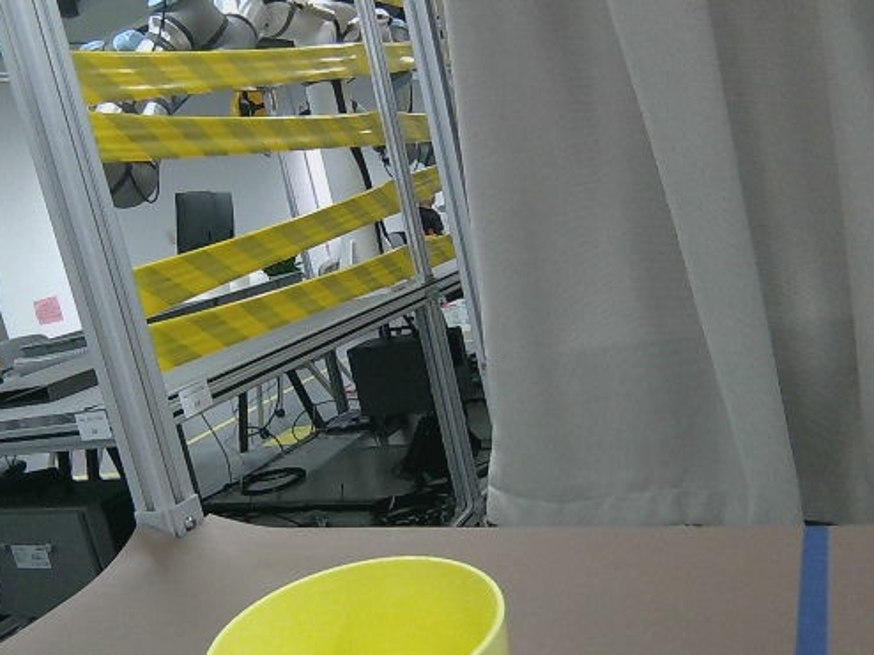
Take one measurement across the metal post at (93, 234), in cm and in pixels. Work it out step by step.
Physical size ≈ 3.9 cm
Edges: (59, 245), (119, 227)
Size in pixels = sqrt((119 - 59)^2 + (245 - 227)^2) = 63 px
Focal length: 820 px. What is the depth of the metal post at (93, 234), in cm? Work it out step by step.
Depth = focal length * physical size / size in pixels = 820 * 3.9 / 63 = 50.8 cm
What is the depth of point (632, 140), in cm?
93.4
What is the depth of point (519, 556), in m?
0.435
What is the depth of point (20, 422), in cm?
160.5
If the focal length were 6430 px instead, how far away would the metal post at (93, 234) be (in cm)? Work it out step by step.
Depth = focal length * physical size / size in pixels = 6430 * 3.9 / 63 = 398.0 cm
